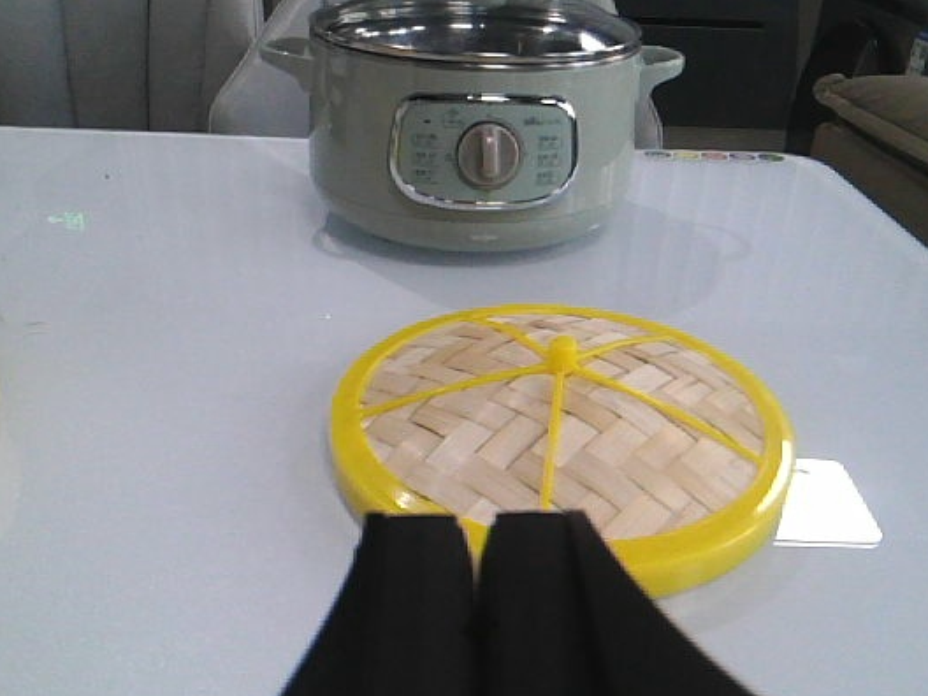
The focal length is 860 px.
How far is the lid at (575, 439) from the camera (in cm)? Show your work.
Physical size ~ 21.5 cm
Edges: (340, 382), (789, 491)
Apparent size = sqrt((789 - 340)**2 + (491 - 382)**2) = 462 px
Depth = focal length * physical size / apparent size = 860 * 21.5 / 462 = 40.0 cm
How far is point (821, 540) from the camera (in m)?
0.376
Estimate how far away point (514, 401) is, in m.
0.395
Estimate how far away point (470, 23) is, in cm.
61.6
